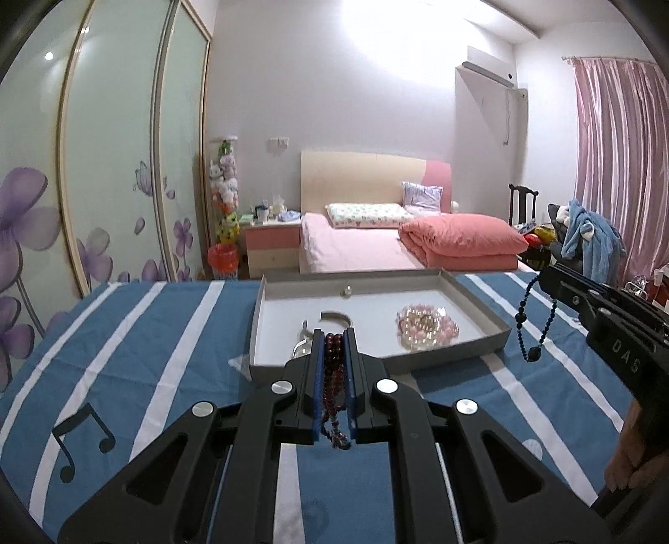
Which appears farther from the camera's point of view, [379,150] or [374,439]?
[379,150]

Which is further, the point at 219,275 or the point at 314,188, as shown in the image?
the point at 314,188

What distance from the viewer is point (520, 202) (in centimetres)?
209.3

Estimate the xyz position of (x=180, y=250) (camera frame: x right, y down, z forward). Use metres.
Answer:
(-1.069, -0.147, 1.565)

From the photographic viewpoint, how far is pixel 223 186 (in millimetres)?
1859

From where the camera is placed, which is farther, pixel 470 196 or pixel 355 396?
pixel 470 196

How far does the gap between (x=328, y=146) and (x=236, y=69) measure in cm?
115.9

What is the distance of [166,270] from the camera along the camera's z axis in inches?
54.49

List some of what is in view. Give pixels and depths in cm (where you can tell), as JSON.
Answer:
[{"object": "flowered wardrobe", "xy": [104, 167]}, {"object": "small ring", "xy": [346, 291]}, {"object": "dark red bead strand", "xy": [333, 376]}, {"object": "pink bed", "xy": [376, 247], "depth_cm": 155.8}, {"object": "dark blue bead strand", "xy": [537, 320]}, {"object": "nightstand", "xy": [274, 242], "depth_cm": 198.5}]

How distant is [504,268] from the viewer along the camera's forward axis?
1.291m

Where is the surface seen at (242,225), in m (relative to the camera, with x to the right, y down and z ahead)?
(-0.720, -0.360, 1.926)

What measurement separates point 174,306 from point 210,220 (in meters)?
1.980

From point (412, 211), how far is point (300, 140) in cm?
114.2

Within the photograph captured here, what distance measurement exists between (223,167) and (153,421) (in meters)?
2.023

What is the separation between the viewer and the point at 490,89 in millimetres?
2001

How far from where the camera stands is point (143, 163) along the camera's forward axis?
101.9cm

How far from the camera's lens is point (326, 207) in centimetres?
215.8

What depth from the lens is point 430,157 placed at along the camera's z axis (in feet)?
7.356
